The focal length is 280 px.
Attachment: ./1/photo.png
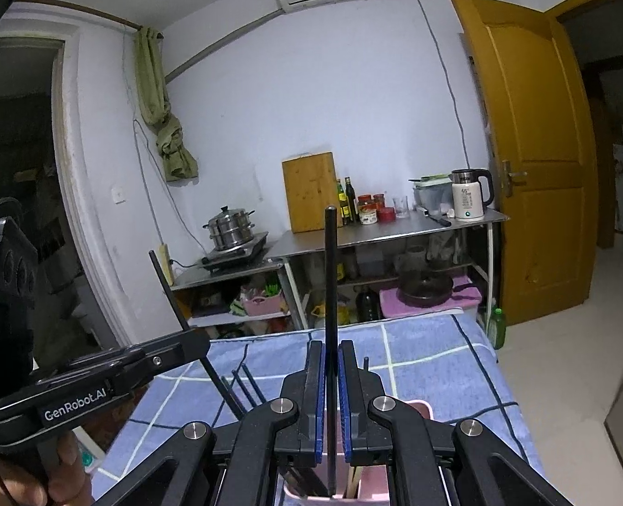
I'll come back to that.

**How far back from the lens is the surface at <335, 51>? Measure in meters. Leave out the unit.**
1.37

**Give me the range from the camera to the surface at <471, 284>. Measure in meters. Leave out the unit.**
1.33

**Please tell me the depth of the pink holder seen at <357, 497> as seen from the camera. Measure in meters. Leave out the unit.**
0.18

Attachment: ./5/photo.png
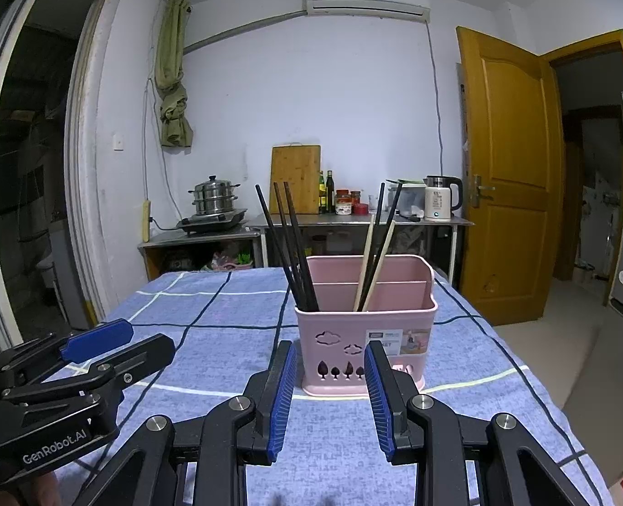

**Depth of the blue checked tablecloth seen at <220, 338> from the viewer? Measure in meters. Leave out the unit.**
0.42

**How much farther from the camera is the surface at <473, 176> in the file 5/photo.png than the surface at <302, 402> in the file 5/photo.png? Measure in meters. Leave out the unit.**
1.06

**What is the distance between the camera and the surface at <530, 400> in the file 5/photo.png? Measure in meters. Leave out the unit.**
0.22

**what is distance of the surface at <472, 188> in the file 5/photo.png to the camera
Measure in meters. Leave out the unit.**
1.35

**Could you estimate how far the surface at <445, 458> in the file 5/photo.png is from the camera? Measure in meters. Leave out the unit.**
0.05

